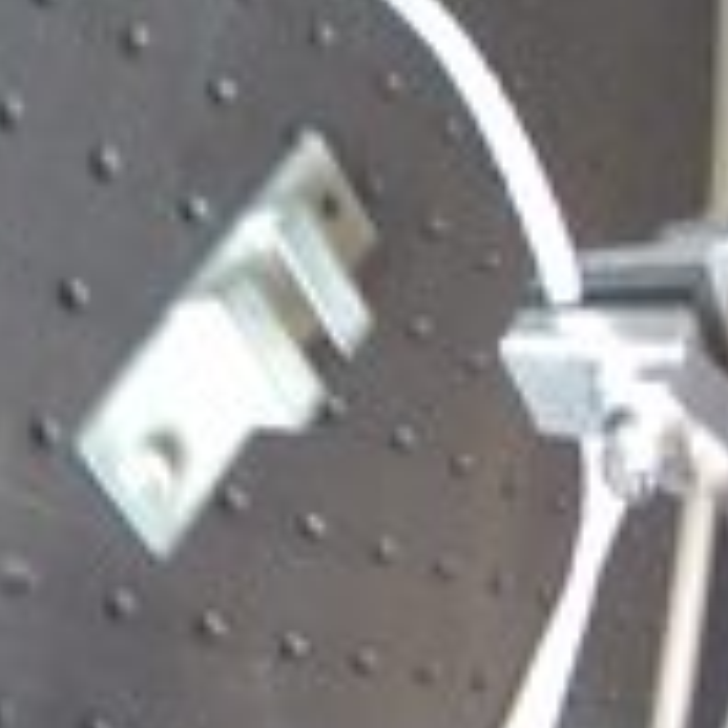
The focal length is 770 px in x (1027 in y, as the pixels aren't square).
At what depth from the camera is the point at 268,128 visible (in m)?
0.194

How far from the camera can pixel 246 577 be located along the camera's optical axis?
18.9 centimetres

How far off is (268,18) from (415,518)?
112mm

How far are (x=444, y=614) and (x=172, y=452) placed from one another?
0.313 ft

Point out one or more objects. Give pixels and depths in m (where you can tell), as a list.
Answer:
- cable (518, 180)
- bracket (238, 341): 0.161 m

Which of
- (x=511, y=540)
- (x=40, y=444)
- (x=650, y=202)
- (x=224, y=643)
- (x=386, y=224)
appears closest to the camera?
(x=40, y=444)

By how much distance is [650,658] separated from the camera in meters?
0.294

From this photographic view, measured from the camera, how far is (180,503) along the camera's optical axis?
0.175m

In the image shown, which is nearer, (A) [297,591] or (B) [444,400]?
(A) [297,591]

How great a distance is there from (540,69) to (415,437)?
109 mm

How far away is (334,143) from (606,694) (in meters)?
0.186

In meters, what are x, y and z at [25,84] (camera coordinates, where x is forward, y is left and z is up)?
(0.158, 0.076, 0.046)

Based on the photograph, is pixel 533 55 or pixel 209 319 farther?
pixel 533 55

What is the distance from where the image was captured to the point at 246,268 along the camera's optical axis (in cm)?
18.2

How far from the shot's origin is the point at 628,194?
286 millimetres

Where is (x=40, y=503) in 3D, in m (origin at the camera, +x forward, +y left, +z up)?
(0.159, 0.071, -0.023)

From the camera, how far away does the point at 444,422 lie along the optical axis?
0.228m

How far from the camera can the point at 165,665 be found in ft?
0.576
